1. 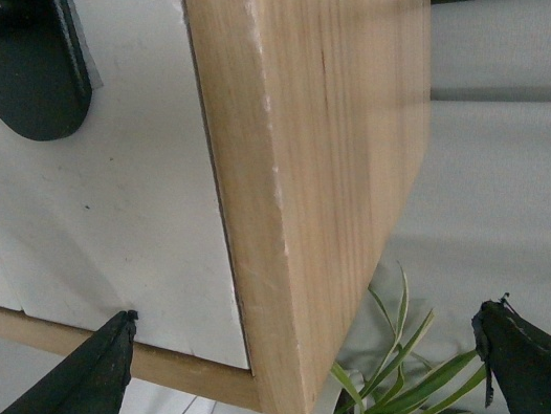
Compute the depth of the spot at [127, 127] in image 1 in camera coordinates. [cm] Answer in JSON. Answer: {"result_cm": 7.4}
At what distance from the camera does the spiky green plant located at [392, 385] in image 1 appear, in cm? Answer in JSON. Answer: {"result_cm": 45.2}
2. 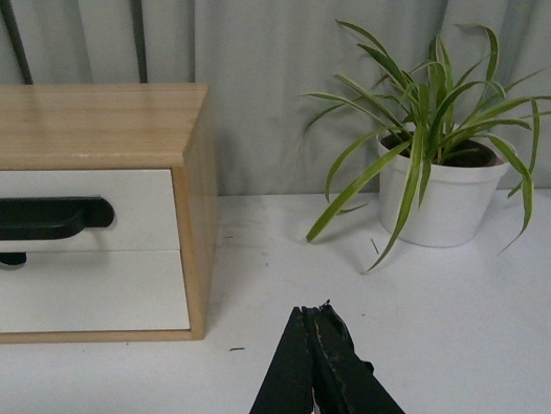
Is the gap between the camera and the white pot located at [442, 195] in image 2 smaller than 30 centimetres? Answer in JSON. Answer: {"result": false}
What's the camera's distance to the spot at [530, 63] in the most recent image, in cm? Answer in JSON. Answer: {"result_cm": 61.2}
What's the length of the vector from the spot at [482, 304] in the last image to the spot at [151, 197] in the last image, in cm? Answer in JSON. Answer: {"result_cm": 39.9}
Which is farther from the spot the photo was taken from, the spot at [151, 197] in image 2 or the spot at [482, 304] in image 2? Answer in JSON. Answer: {"result": "spot at [482, 304] in image 2"}
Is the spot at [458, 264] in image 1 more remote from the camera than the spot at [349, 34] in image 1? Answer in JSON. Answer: {"result": true}
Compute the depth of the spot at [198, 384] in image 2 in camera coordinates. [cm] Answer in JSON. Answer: {"result_cm": 38.7}
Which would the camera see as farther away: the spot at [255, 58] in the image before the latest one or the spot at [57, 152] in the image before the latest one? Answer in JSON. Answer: {"result": "spot at [57, 152] in the image before the latest one"}
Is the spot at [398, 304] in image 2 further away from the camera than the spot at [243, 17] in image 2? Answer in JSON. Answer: {"result": false}
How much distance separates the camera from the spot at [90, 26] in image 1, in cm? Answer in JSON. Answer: {"result_cm": 7.0}
